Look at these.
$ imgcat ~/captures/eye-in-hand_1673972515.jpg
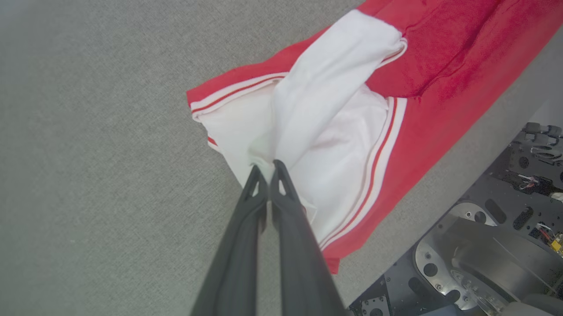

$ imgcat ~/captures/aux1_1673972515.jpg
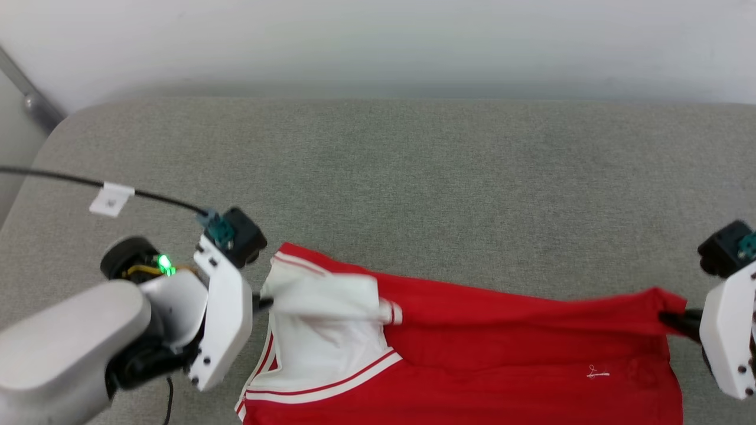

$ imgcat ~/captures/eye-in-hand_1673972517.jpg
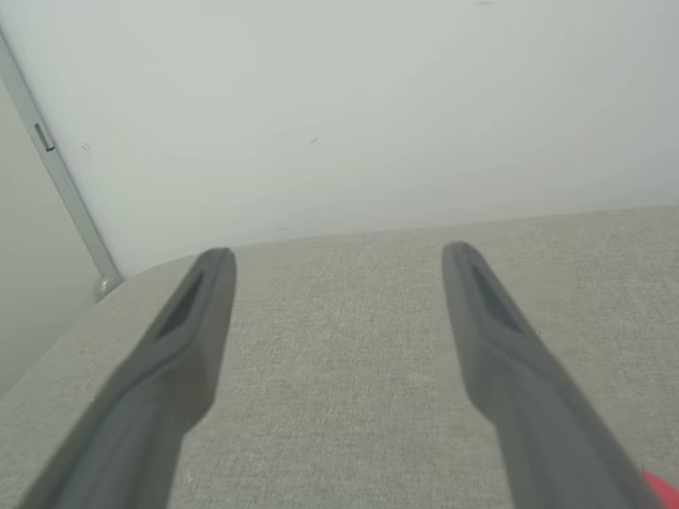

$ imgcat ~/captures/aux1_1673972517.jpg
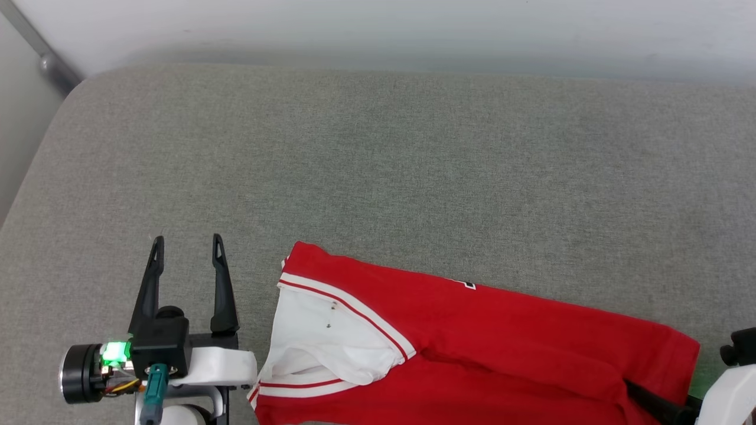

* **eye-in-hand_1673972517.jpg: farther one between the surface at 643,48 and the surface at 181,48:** The surface at 181,48
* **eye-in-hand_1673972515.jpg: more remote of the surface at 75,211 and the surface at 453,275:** The surface at 453,275
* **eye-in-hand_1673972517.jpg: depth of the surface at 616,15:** 47.5cm
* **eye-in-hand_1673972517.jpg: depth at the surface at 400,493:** 23.4cm
